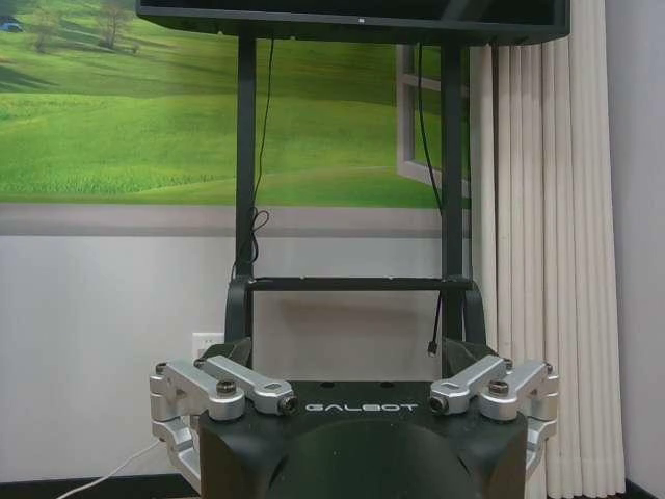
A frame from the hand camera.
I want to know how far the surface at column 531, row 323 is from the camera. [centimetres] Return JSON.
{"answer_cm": 102.6}
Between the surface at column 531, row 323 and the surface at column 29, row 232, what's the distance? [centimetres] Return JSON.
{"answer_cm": 130.5}
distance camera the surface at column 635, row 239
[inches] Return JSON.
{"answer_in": 40.3}
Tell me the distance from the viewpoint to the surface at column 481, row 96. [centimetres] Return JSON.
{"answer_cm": 105.0}
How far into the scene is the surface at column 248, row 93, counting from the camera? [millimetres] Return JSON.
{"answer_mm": 982}
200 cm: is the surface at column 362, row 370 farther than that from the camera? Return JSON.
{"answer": false}
